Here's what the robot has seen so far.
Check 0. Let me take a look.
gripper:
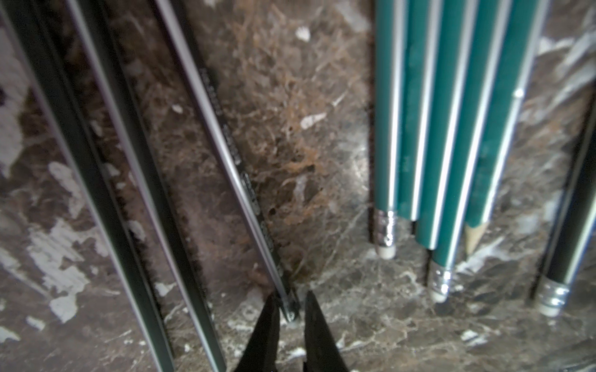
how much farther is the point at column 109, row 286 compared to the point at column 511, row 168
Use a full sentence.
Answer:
Seen from the camera, the point at column 109, row 286 lies further off than the point at column 511, row 168 by about 2.4 centimeters.
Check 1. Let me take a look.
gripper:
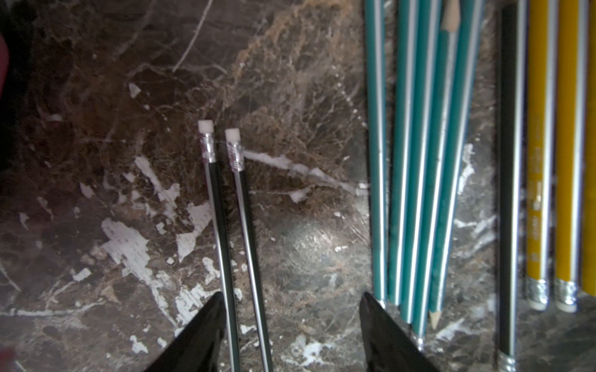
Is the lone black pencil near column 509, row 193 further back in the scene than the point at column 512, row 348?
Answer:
no
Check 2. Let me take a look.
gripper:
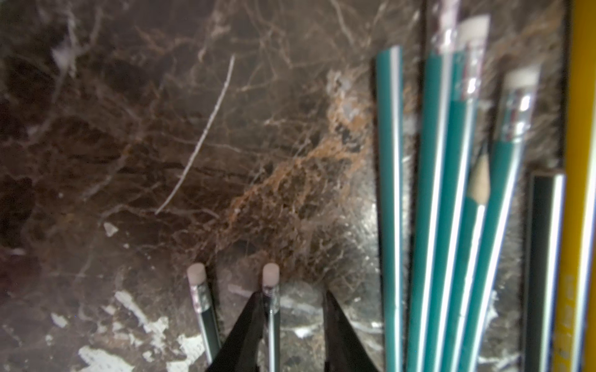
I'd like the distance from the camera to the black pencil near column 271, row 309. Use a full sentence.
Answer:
The z-distance from the camera to the black pencil near column 271, row 309 is 8.3 centimeters.
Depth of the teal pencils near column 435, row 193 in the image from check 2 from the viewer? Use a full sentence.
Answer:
From where the picture was taken, the teal pencils near column 435, row 193 in the image from check 2 is about 6.3 centimeters away.
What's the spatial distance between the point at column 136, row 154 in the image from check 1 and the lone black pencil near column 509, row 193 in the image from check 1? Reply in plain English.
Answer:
Straight-line distance, the point at column 136, row 154 in the image from check 1 to the lone black pencil near column 509, row 193 in the image from check 1: 19.3 centimeters.
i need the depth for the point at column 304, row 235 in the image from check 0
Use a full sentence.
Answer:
The range from the camera to the point at column 304, row 235 in the image from check 0 is 7.9 centimeters.
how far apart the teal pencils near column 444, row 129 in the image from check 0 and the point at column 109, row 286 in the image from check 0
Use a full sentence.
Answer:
The vector from the teal pencils near column 444, row 129 in the image from check 0 to the point at column 109, row 286 in the image from check 0 has a length of 13.8 centimeters.
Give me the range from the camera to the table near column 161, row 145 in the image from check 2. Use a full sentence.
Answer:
The z-distance from the camera to the table near column 161, row 145 in the image from check 2 is 6.9 centimeters.
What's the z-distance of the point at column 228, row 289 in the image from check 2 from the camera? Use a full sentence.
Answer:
From the lens, the point at column 228, row 289 in the image from check 2 is about 8.4 centimeters away.
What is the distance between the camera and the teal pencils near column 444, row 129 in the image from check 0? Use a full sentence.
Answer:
From where the picture was taken, the teal pencils near column 444, row 129 in the image from check 0 is about 5.7 centimeters away.
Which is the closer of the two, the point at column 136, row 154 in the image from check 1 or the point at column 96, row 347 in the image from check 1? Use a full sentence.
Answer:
Comparing how far the point at column 136, row 154 in the image from check 1 and the point at column 96, row 347 in the image from check 1 are from the camera, the nearer is the point at column 136, row 154 in the image from check 1.
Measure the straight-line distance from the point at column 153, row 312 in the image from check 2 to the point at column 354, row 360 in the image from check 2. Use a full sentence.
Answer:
A string stretched from the point at column 153, row 312 in the image from check 2 to the point at column 354, row 360 in the image from check 2 would measure 8.7 centimeters.
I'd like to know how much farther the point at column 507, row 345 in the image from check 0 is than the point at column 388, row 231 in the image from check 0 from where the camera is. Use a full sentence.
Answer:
The point at column 507, row 345 in the image from check 0 sits deeper in the scene than the point at column 388, row 231 in the image from check 0, by 3.7 centimeters.
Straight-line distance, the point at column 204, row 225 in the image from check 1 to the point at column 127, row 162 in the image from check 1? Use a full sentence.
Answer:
The segment joining the point at column 204, row 225 in the image from check 1 and the point at column 127, row 162 in the image from check 1 has a length of 5.6 centimeters.
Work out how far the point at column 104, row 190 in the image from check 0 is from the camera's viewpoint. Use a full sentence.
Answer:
The picture puts the point at column 104, row 190 in the image from check 0 at a depth of 7.1 centimeters.
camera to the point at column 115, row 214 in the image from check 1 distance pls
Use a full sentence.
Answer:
The point at column 115, row 214 in the image from check 1 sits 13.4 centimeters from the camera.
